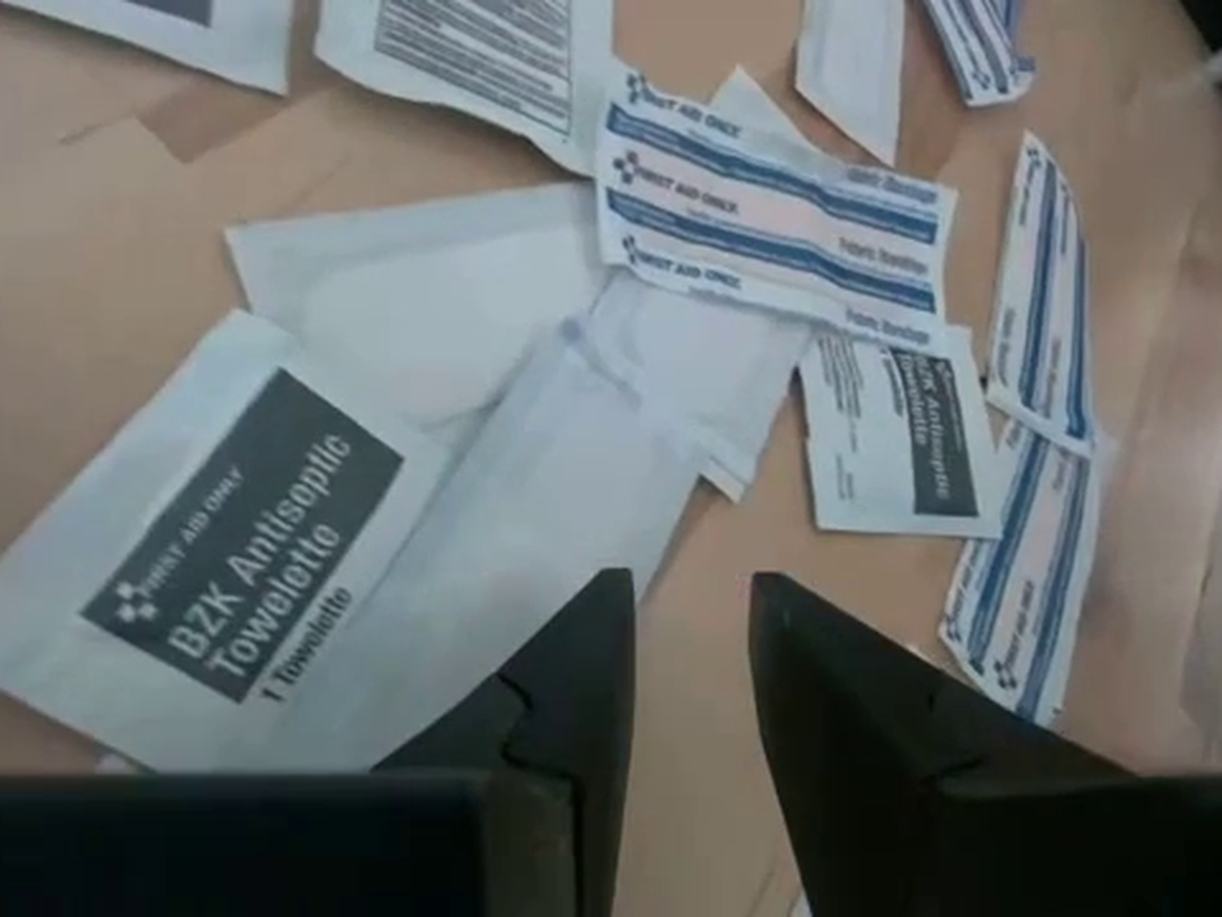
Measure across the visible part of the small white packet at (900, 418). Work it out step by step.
Physical size ≈ 4.0 cm
Edge pixels: (896, 350), (907, 531)
Size in pixels = √((907 − 896)² + (531 − 350)²) = 181 px
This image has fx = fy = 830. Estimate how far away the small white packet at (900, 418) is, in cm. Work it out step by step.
Distance = focal length × physical size / size in pixels = 830 × 4.0 / 181 = 18.3 cm
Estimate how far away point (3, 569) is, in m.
0.087
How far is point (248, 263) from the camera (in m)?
0.112
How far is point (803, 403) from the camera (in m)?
0.162
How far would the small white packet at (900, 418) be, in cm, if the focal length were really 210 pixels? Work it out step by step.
Distance = focal length × physical size / size in pixels = 210 × 4.0 / 181 = 4.6 cm
